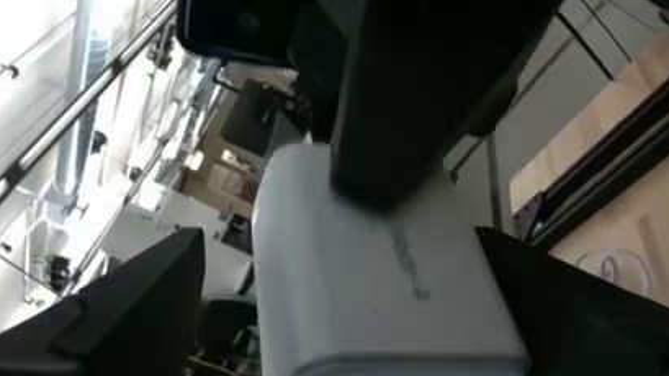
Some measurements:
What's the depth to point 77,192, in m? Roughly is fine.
Approximately 4.50 m.
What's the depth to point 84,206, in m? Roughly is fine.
Approximately 4.65 m.
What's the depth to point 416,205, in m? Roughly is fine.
Approximately 0.10 m.
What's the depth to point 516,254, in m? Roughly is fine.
Approximately 0.10 m.
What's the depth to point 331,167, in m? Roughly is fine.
Approximately 0.09 m.
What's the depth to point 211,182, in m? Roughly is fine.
Approximately 5.12 m.
